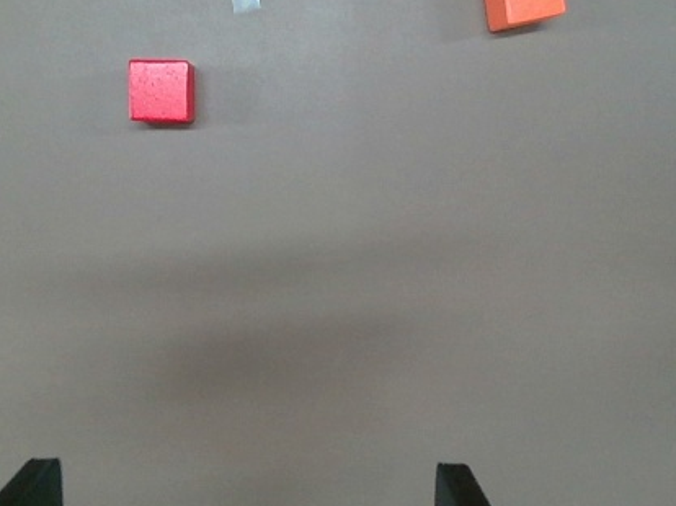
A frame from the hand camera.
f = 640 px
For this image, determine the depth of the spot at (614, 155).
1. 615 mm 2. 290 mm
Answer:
1
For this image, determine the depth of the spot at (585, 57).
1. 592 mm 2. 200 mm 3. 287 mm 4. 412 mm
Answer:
1
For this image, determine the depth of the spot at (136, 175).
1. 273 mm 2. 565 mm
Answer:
2
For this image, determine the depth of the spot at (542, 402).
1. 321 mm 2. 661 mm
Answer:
2
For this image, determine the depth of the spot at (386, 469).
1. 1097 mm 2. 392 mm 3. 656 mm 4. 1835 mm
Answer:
3
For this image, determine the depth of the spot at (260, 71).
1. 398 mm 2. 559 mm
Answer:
2
